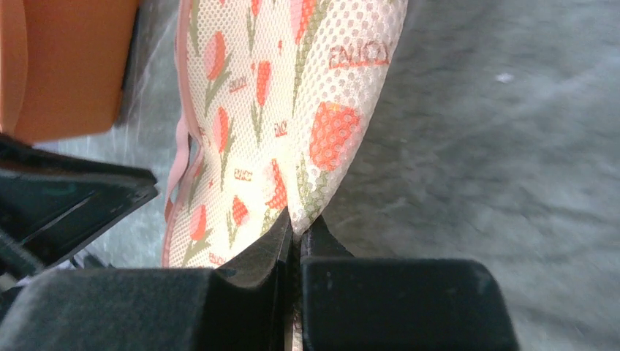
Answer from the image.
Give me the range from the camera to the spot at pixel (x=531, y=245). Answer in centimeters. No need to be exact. That's 12 centimeters.
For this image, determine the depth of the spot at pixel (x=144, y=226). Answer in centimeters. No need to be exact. That's 36 centimeters.
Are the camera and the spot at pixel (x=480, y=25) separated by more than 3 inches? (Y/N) Y.
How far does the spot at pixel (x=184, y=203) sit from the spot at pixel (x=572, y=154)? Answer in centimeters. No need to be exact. It's about 23 centimeters.
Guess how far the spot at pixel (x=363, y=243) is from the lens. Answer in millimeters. Maybe 172 millimeters.
